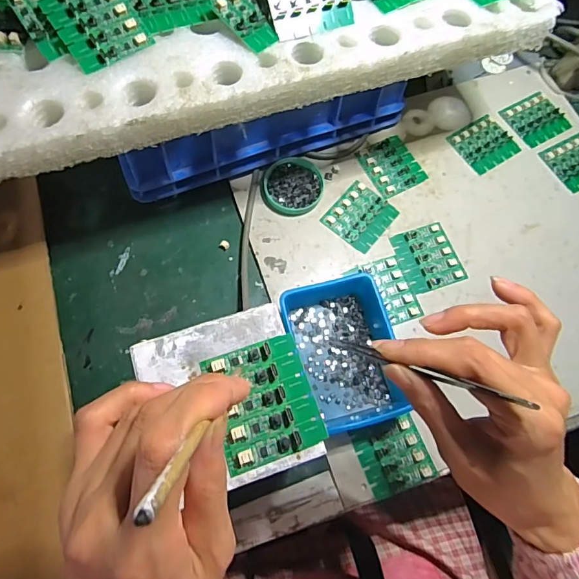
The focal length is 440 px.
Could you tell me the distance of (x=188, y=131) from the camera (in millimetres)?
343

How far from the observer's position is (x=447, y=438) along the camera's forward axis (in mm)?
243

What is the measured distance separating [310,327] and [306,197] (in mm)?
145

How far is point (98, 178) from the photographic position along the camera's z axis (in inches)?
19.13

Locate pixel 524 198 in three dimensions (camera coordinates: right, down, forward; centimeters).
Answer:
(27.1, -10.9, 52.1)

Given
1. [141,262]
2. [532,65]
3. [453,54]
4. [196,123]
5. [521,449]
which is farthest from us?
[532,65]

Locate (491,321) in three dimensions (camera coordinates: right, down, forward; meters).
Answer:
(0.109, 0.015, 0.249)

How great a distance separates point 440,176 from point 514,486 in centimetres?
37.3

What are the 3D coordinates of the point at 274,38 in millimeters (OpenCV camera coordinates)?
(-13, -209, 346)

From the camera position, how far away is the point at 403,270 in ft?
1.583

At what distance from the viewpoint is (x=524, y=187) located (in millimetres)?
527

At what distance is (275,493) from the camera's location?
0.414m

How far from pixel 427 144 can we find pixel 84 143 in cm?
39.6

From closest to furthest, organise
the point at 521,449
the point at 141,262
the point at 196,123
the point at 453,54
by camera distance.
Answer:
the point at 521,449 → the point at 196,123 → the point at 453,54 → the point at 141,262

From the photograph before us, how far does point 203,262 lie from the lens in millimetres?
471

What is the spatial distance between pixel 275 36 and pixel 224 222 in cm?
20.1

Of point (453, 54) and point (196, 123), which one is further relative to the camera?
point (453, 54)

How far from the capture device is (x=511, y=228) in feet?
1.652

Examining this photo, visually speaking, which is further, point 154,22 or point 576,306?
point 576,306

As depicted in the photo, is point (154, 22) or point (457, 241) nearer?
point (154, 22)

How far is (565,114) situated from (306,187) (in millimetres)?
347

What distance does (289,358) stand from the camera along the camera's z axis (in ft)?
0.967

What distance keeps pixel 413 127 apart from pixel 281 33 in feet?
0.814
